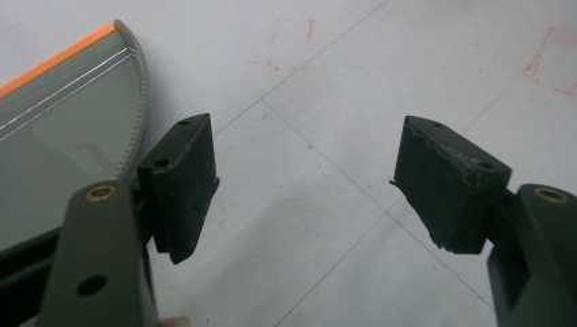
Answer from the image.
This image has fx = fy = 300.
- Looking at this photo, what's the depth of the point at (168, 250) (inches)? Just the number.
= 3.4
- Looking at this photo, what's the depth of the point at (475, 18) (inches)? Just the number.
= 7.1
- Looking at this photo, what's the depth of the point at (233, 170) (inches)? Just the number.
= 6.1
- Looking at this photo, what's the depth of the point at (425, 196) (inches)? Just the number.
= 3.7
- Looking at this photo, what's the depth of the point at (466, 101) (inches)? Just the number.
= 6.2
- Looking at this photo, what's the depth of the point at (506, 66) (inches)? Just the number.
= 6.5
